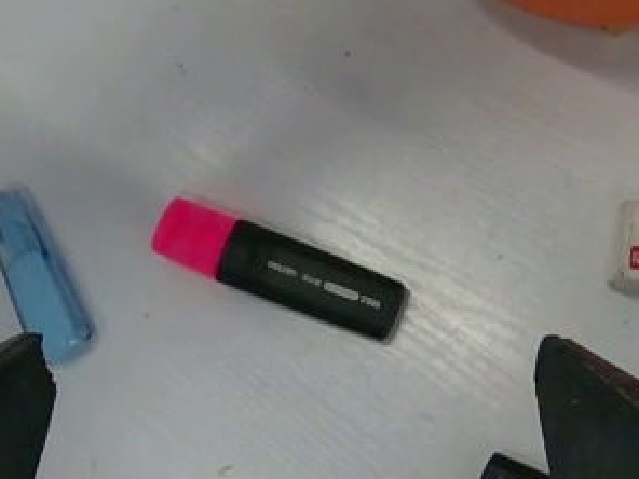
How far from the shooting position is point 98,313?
1.197 ft

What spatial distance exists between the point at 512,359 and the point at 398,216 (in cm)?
7.1

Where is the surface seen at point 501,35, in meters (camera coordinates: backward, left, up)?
(-0.344, -0.074, 0.083)

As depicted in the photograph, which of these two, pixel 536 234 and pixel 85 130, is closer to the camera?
pixel 536 234

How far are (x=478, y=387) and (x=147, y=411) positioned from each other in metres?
0.135

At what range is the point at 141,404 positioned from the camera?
35.0 cm

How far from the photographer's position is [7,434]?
0.129 metres

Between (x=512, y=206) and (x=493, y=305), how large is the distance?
0.129 feet

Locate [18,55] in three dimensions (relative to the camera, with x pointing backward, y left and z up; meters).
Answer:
(-0.411, 0.146, 0.089)

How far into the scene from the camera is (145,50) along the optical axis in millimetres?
391

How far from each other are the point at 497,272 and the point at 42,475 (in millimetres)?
206

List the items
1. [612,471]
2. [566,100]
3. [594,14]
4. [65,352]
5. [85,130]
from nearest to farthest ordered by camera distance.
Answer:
[612,471] < [594,14] < [566,100] < [65,352] < [85,130]

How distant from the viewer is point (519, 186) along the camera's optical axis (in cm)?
32.7

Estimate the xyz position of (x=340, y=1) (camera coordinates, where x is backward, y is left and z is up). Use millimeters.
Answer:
(-369, -9, 103)

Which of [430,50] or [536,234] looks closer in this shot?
[536,234]

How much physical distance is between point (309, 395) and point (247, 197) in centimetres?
8.8

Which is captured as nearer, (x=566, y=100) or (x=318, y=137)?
(x=566, y=100)

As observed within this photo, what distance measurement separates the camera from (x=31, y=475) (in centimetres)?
14.0

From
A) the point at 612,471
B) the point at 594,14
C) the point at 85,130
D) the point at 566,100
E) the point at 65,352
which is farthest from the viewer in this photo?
the point at 85,130

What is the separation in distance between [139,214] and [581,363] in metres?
0.274

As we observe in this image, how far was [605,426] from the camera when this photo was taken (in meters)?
0.112

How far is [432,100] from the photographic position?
34.6 centimetres

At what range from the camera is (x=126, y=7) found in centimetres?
40.0
